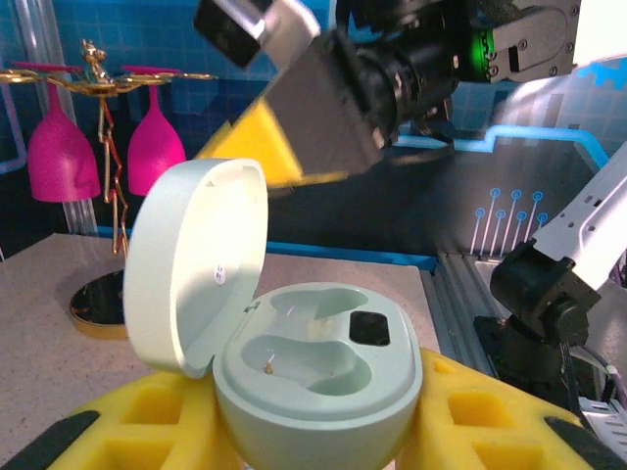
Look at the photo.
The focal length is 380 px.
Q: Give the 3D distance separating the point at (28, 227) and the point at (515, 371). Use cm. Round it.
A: 81 centimeters
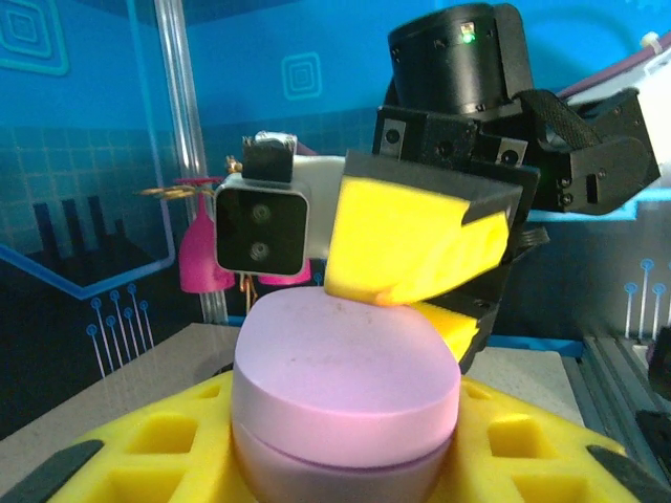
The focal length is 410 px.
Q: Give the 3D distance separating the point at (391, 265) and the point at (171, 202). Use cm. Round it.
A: 82 centimeters
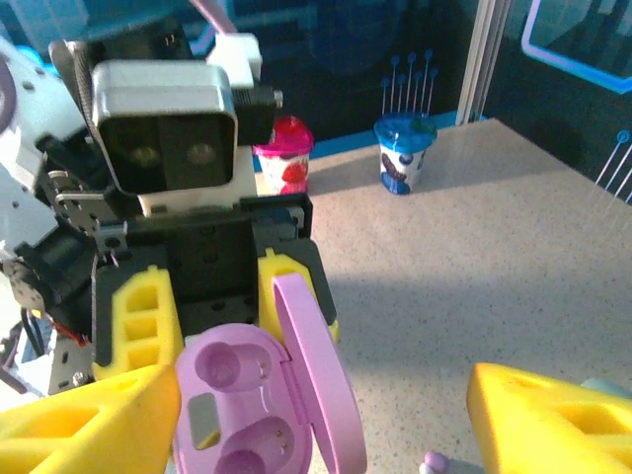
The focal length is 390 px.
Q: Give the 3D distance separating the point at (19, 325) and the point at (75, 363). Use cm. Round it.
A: 13 centimeters
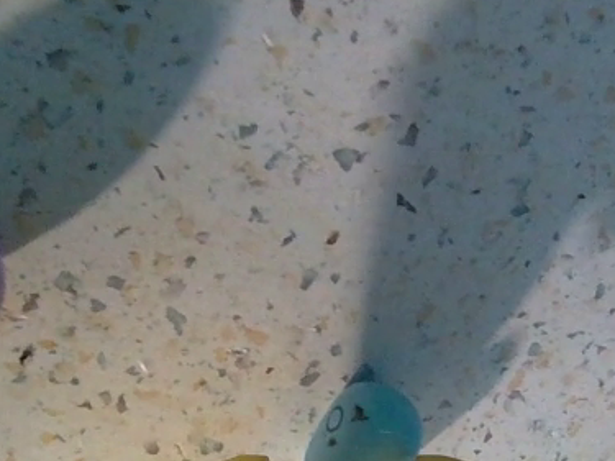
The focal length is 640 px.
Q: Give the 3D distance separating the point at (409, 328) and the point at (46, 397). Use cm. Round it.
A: 5 centimeters
